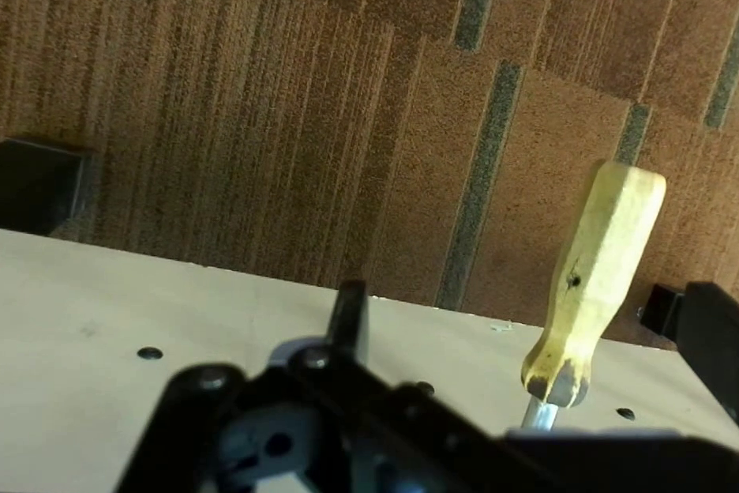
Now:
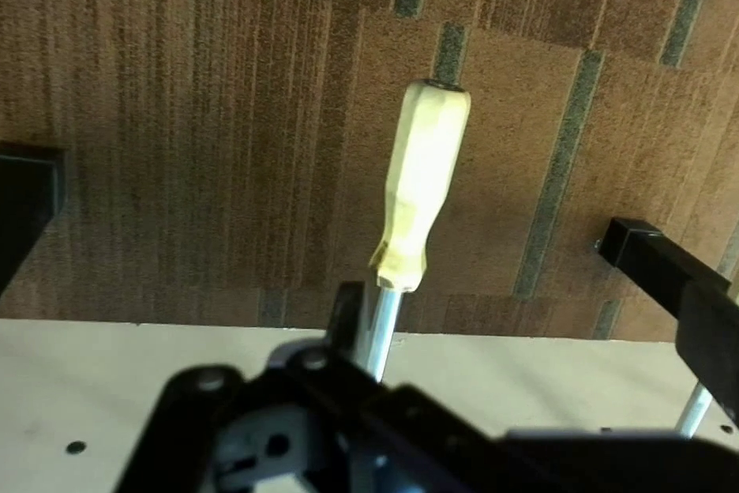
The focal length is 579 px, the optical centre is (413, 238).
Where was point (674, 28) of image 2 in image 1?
[717, 90]
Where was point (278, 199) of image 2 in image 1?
[314, 229]
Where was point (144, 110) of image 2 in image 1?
[187, 116]
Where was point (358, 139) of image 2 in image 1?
[405, 171]
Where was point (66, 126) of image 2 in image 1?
[100, 125]
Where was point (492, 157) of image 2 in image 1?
[538, 205]
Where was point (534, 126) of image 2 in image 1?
[582, 176]
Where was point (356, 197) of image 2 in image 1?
[396, 235]
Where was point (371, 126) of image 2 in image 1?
[420, 157]
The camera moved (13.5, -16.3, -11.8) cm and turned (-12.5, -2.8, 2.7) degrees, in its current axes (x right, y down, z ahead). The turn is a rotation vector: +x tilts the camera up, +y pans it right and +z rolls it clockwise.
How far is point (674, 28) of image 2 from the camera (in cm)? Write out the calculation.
In image 1: (717, 90)
Lens distortion: small
With the camera's turn undone = (717, 90) rotated by (12.5, 2.8, -2.7) degrees = (773, -79)
Shift in y = -79 - 28 = -107 px
Pixels from centre = -79 - 238 = -317 px
Depth = (focal length * move down - pixels from centre * move ahead) / shift = (579 * (-16.3) - (-317) * (-11.8)) / (-107) = (-9437.7 - 3740.6) / (-107) = -13178.3 / (-107) = 123.2 cm
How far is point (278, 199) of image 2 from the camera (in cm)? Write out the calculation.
In image 1: (314, 229)
Lens distortion: small
With the camera's turn undone = (314, 229) rotated by (12.5, 2.8, -2.7) degrees = (337, 105)
Shift in y = 105 - 199 = -94 px
Pixels from centre = 105 - 238 = -133 px
Depth = (focal length * move down - pixels from centre * move ahead) / shift = (579 * (-16.3) - (-133) * (-11.8)) / (-94) = (-9437.7 - 1569.4) / (-94) = -11007.1 / (-94) = 117.1 cm
